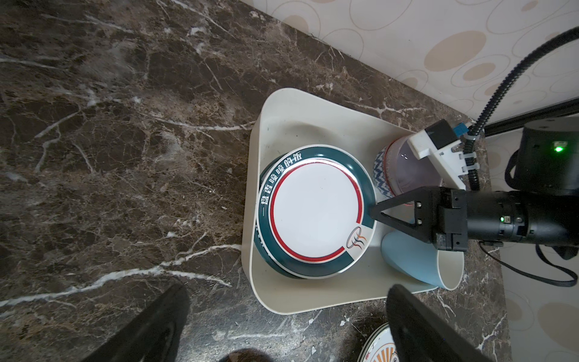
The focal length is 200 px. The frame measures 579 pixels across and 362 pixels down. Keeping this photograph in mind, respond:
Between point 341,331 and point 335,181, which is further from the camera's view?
point 341,331

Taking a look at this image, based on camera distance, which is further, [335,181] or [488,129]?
[488,129]

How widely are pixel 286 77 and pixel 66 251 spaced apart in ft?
1.176

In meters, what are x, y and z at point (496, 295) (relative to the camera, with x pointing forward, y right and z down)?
(0.568, 0.588, 0.300)

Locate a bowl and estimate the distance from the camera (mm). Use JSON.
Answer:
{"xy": [404, 169], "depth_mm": 388}

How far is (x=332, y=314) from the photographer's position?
13.19 inches

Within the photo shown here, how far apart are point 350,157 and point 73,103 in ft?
1.154

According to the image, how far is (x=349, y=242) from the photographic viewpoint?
0.312 meters

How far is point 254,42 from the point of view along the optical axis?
1.104 feet

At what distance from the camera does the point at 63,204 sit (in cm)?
21.3

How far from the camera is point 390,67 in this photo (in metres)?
0.481

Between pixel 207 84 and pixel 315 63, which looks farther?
pixel 315 63

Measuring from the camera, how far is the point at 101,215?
225 mm

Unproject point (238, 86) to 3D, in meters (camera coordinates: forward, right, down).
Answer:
(0.314, -0.074, -0.136)

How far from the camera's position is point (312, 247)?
0.302 meters

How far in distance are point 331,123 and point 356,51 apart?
0.711 ft

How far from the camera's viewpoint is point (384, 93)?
1.532 ft

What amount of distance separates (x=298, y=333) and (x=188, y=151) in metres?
0.294
